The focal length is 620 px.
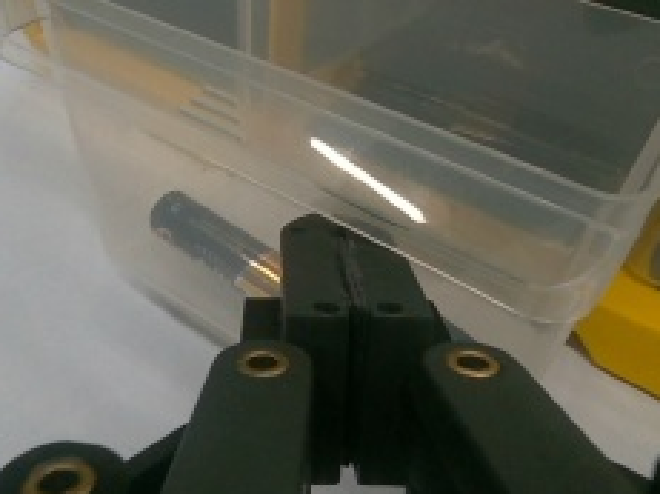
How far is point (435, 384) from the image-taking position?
0.070m

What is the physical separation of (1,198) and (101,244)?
0.048 m

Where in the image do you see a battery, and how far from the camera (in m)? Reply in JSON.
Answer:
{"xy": [204, 238], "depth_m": 0.130}

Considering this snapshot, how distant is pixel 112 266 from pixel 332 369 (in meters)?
0.140

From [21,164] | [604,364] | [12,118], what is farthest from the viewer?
[12,118]

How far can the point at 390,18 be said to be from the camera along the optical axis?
0.179 meters

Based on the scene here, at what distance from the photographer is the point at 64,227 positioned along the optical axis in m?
0.210

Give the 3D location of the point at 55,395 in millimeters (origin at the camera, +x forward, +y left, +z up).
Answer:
(164, 75, -41)

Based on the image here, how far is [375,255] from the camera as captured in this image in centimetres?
9.3

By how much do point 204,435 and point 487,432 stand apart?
2.8 centimetres

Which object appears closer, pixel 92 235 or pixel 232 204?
pixel 232 204

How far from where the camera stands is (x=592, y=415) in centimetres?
17.7

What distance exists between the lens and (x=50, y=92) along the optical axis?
0.269 meters

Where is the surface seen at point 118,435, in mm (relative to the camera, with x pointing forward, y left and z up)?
(157, 55, -49)

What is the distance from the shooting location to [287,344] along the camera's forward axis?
0.075m

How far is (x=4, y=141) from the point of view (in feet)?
0.792

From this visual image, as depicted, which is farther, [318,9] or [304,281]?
[318,9]

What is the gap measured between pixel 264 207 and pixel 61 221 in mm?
133
